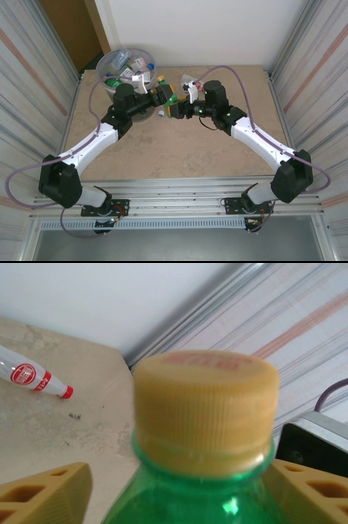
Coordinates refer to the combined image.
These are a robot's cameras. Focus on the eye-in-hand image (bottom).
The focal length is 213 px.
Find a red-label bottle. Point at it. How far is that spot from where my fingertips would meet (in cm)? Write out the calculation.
Where the fingertips would meet: pixel (173, 469), depth ≈ 9.4 cm
Red-label bottle: pixel (24, 374), depth ≈ 39.1 cm
Forward = object depth - fingertip depth = 39.1 - 9.4 = 29.7 cm
Right of the fingertips ≈ -27.5 cm
Down from the fingertips ≈ -6.7 cm
Distance = √(forward² + right² + down²) = √(29.7² + (-27.5)² + (-6.7)²) = 41.0 cm
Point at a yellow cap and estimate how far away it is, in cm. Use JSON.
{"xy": [204, 410], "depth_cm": 5.7}
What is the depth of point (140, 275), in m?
0.59
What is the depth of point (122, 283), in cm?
57.9
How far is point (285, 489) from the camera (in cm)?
7.2
